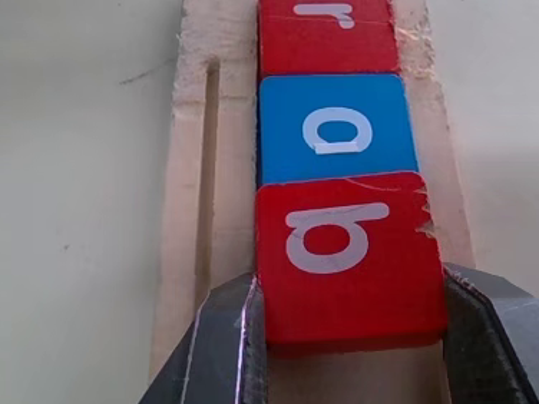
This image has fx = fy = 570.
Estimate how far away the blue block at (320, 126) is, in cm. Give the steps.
True span ≈ 2.9 cm
Endpoints: (260, 131), (409, 119)
Apparent span = sqrt((409 - 260)^2 + (131 - 119)^2) = 149 px
Depth = focal length * true span / apparent span = 570 * 2.9 / 149 = 11.1 cm
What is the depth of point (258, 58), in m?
0.127
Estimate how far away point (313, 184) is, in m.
0.103
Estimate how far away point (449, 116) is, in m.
0.127
